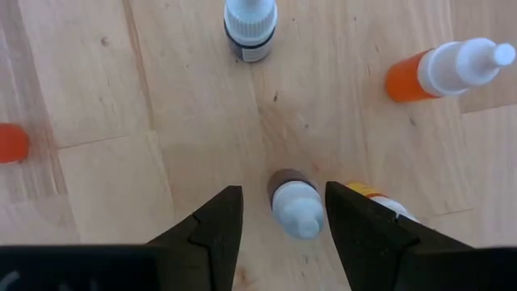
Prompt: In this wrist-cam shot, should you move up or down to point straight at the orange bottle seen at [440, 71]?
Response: Up.

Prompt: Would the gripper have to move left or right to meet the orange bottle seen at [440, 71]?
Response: Right.

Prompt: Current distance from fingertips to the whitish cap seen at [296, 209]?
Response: Around 0.7 inches.

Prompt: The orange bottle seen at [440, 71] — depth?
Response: Around 3.3 inches.

